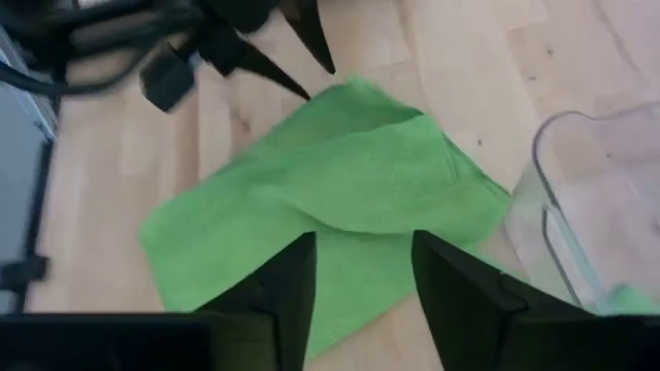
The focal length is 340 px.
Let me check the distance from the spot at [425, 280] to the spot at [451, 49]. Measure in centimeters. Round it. 31 cm
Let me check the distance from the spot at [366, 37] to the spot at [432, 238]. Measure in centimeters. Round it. 32 cm
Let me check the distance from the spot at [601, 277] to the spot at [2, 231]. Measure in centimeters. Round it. 57 cm
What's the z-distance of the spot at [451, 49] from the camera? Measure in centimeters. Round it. The camera is 34 cm from the spot at [451, 49].
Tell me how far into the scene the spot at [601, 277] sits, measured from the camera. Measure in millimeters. I'd estimate 251 mm.
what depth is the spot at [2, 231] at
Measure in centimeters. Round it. The spot at [2, 231] sits about 36 cm away.
